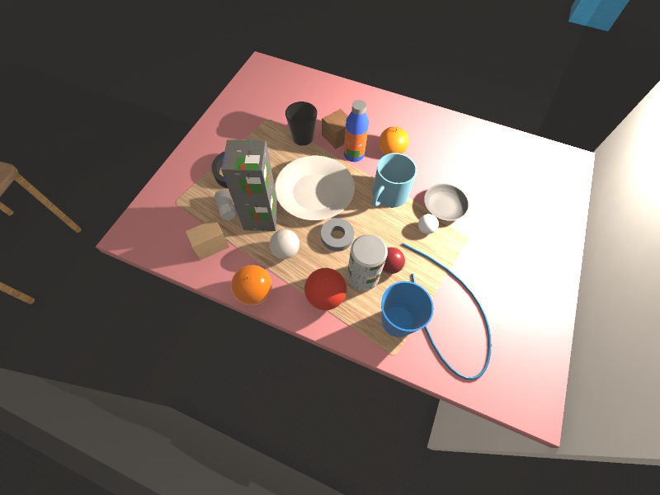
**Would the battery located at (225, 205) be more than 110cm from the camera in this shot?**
No

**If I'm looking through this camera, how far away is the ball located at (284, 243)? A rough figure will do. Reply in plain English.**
It's about 74cm away.

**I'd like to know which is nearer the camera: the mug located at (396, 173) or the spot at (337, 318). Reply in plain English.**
The spot at (337, 318) sits closer.

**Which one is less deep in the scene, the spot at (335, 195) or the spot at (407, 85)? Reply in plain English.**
the spot at (335, 195)

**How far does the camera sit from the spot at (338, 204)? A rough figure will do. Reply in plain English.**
Approximately 84cm.

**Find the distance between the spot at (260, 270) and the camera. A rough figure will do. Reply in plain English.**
Estimated at 71cm.

